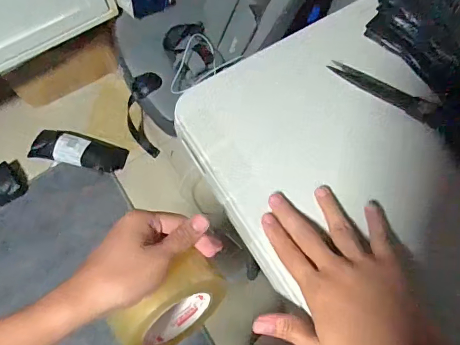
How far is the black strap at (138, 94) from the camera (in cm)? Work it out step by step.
Opposite edges: (152, 72), (150, 155)
Real size ≈ 24.8 cm
Apparent size = √((152 − 150)² + (155 − 72)²) = 83 px
Focal length ≈ 410 px
Distance = focal length × real size / apparent size = 410 × 24.8 / 83 = 122.5 cm
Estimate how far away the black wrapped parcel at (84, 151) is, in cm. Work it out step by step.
Opposite edges: (33, 141), (126, 159)
Real size ≈ 29.7 cm
Apparent size = √((126 − 33)² + (159 − 141)²) = 95 px
Distance = focal length × real size / apparent size = 410 × 29.7 / 95 = 128.2 cm
